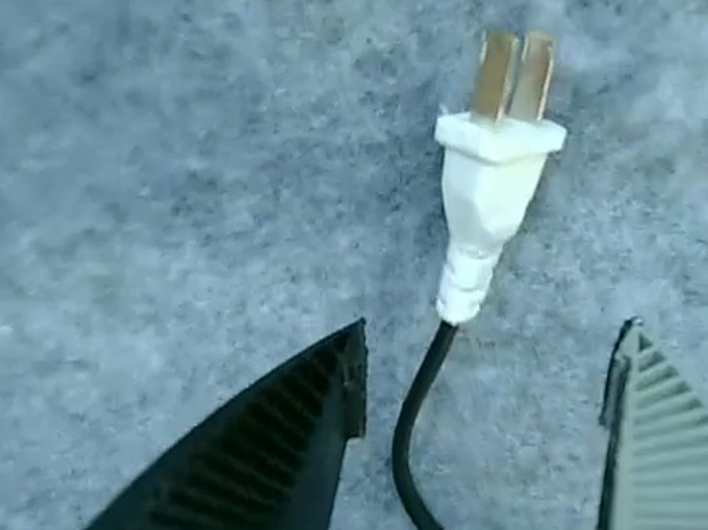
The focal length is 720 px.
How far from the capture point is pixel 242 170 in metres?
0.142

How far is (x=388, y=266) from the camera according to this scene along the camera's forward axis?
0.150 m

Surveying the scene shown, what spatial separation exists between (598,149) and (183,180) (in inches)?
3.17

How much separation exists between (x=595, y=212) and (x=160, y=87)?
8.7 cm

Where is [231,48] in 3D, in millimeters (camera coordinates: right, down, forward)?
(-22, -39, 131)

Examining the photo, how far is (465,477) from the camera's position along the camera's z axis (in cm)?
17.7

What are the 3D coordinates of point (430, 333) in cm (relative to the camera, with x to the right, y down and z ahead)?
(1.7, 1.5, 15.7)

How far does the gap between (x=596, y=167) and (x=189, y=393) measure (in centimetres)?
10.2

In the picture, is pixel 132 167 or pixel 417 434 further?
pixel 417 434

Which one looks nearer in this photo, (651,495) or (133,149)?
(651,495)

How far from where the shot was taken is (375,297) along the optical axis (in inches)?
6.04

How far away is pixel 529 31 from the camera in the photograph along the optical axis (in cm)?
12.6

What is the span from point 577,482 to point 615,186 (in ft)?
0.258

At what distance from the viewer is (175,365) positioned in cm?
16.5

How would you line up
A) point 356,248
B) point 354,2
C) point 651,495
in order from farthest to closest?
point 356,248, point 354,2, point 651,495

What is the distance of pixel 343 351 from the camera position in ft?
0.404

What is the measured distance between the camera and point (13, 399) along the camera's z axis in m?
0.172

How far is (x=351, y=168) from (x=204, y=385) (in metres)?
0.063

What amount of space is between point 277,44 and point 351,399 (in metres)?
0.064

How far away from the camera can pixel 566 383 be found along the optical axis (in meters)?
0.162

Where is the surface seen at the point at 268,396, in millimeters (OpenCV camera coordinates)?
(-13, 19, 109)

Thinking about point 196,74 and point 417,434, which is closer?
point 196,74

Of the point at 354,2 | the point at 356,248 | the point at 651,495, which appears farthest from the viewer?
the point at 356,248
